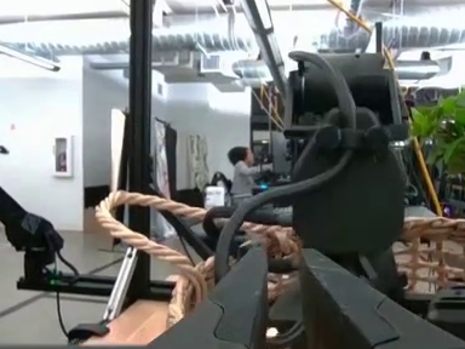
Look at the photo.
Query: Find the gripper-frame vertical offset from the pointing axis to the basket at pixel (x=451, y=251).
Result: Go 11.4 centimetres down.
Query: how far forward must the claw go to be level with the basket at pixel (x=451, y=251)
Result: About 21.5 centimetres, forward only.
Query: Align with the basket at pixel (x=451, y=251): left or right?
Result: I'd say right.
